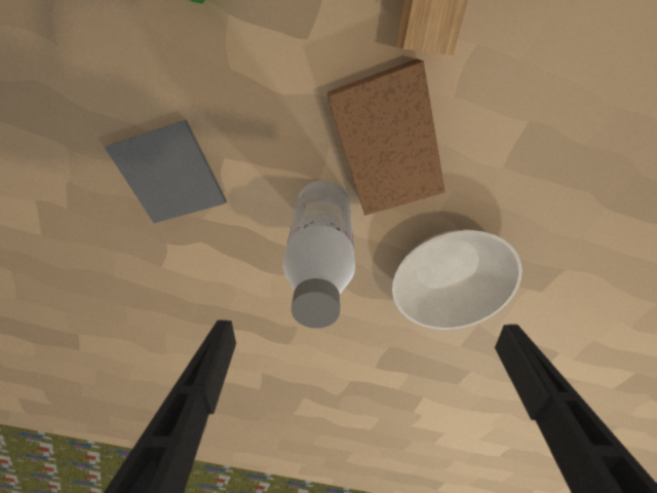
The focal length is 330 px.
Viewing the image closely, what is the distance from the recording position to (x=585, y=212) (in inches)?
12.83

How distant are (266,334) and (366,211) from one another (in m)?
0.22

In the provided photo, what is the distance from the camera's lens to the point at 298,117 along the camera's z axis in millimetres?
284

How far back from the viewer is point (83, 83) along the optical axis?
0.897 feet

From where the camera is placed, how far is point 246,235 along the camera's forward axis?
0.35 metres

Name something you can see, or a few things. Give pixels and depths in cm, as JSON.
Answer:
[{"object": "bowl", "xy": [457, 279], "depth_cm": 36.9}, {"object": "box", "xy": [389, 137], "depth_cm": 26.6}, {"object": "block", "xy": [431, 25], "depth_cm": 21.8}, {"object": "bottle", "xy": [319, 253], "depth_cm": 22.0}, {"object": "tile", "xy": [167, 172], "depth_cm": 30.7}]

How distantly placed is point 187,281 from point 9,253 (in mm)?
192

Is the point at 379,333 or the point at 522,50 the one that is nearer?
the point at 522,50

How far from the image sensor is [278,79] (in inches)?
10.58

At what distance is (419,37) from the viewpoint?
222mm

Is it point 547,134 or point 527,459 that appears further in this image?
point 527,459

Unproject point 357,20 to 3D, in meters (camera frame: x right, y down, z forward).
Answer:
(0.022, -0.167, 0.246)

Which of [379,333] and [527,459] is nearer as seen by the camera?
[379,333]

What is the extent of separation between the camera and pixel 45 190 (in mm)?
326

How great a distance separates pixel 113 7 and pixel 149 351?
1.273 feet

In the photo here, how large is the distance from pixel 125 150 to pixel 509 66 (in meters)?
0.33

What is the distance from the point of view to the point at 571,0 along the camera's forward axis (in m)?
0.24

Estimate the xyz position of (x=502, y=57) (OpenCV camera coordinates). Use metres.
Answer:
(0.134, -0.146, 0.257)
